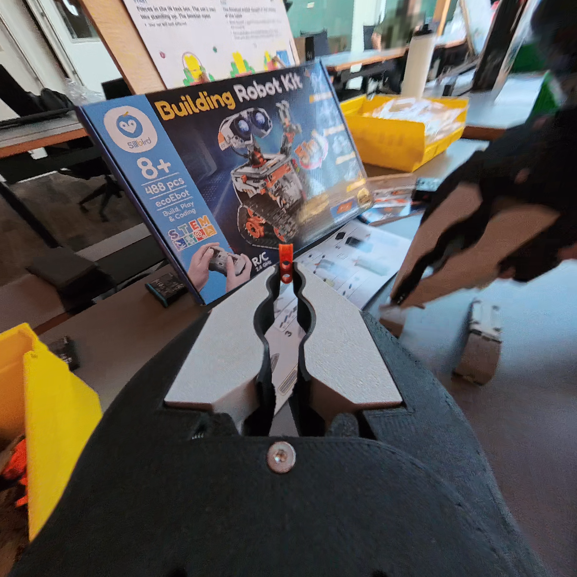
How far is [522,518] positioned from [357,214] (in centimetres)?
35.1

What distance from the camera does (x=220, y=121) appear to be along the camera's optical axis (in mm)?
284

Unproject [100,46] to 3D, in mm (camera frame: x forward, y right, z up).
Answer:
(2945, -2287, 2941)

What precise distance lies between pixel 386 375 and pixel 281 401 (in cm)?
17.8

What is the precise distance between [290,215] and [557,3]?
0.251m

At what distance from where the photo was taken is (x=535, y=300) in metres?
0.280

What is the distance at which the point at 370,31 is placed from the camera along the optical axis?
3569mm

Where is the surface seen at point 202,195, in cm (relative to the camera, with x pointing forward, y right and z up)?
(27.5, -9.8, 10.5)

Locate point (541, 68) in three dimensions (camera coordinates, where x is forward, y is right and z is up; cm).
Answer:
(113.2, 118.5, 102.8)

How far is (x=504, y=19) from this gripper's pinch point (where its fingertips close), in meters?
1.377

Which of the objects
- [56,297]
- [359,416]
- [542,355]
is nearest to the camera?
[359,416]

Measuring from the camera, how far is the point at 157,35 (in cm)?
29.6

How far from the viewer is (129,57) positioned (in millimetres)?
282

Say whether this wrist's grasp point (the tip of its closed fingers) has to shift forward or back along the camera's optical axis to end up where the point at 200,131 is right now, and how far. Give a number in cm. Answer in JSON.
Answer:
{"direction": "forward", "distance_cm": 12.1}

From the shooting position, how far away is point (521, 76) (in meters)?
1.132

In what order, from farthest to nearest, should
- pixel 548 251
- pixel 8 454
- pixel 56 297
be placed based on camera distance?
pixel 56 297
pixel 8 454
pixel 548 251

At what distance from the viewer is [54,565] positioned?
3.8 cm

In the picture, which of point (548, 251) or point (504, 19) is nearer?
point (548, 251)

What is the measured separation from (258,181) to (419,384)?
0.296 m

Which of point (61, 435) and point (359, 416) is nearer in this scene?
point (359, 416)

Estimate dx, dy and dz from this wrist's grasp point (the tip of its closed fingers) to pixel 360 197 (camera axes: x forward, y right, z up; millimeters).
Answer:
(230, 114, 129)

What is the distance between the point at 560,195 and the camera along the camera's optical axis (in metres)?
0.143

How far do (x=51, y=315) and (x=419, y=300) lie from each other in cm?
45.7

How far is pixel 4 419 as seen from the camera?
0.204m

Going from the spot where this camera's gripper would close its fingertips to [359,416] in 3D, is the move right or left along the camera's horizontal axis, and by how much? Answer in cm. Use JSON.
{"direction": "right", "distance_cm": 1.9}

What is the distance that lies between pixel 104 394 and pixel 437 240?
0.340 metres

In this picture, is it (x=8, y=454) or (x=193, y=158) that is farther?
(x=193, y=158)
